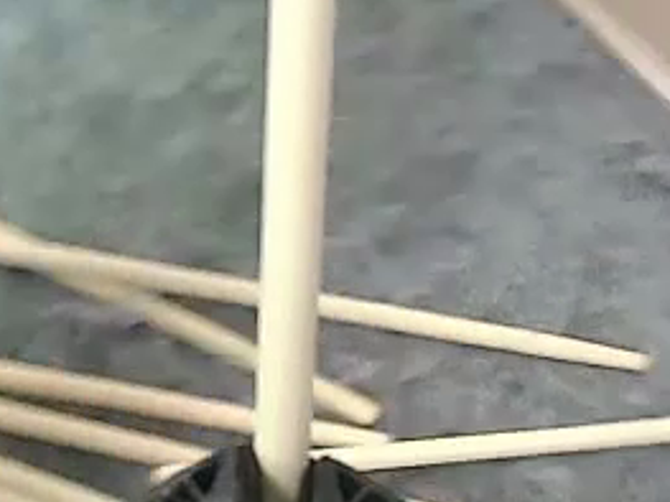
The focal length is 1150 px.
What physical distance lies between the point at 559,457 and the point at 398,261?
0.06 meters

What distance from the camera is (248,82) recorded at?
1.022 ft

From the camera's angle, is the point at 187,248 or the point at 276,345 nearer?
the point at 276,345

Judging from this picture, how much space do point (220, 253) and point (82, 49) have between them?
7.5 centimetres

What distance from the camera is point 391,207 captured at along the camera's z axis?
0.29m

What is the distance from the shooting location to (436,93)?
1.016ft

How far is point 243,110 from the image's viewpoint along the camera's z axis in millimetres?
308

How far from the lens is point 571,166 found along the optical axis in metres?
0.30

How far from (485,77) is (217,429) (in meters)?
0.12

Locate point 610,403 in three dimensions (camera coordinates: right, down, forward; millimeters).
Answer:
(65, 36, 271)

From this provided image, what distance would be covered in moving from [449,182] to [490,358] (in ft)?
0.16

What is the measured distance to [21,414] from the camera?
10.43 inches

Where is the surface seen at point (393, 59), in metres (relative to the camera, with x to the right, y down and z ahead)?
(0.016, -0.051, 0.314)

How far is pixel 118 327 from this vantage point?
0.28 meters

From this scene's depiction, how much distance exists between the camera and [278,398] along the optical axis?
0.13m

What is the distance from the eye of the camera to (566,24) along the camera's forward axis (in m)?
0.32

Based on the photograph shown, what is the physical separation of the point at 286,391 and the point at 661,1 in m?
0.20

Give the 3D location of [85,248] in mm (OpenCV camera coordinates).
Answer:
(-63, -1, 290)

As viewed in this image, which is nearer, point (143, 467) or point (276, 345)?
point (276, 345)
